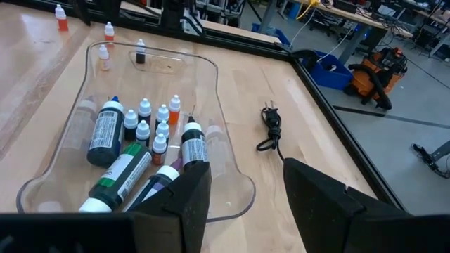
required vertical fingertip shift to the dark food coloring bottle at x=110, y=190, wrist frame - Down: 3.3 in.
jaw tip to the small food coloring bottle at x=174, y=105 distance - 9.8 in.
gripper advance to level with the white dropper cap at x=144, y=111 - 8.2 in.
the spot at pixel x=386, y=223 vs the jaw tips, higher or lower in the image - Lower.
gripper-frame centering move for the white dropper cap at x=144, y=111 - Left: 4.9 in, down: 1.3 in.
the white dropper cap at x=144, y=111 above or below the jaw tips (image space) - Above.
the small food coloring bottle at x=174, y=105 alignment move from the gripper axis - Left: 3.4 in, down: 1.2 in.
